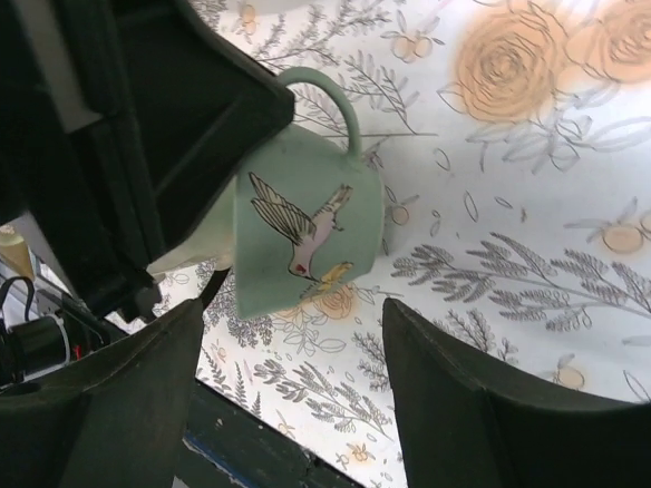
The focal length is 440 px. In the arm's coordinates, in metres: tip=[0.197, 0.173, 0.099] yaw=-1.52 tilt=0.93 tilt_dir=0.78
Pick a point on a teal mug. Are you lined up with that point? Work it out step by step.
Teal mug: pixel (301, 228)
Where the gripper would land, going straight down: (415, 258)
Offset right in the picture ≈ -0.011 m
Offset up in the picture ≈ 0.023 m
Picture right, in the arm's axes = (cos(yaw), sin(yaw)) = (cos(-1.52), sin(-1.52)) = (0.051, -0.999)
Picture up, in the arm's axes = (-sin(yaw), cos(yaw)) = (0.999, 0.051)
Move = offset right × picture right + offset up × picture up = -0.011 × (0.051, -0.999) + 0.023 × (0.999, 0.051) = (0.022, 0.012) m
Target = tip + move = (0.197, 0.173) + (0.022, 0.012) = (0.219, 0.185) m
Distance to move = √(0.022² + 0.012²) = 0.025 m
Lined up (within 0.02 m)? 0.025 ≥ 0.02, so no
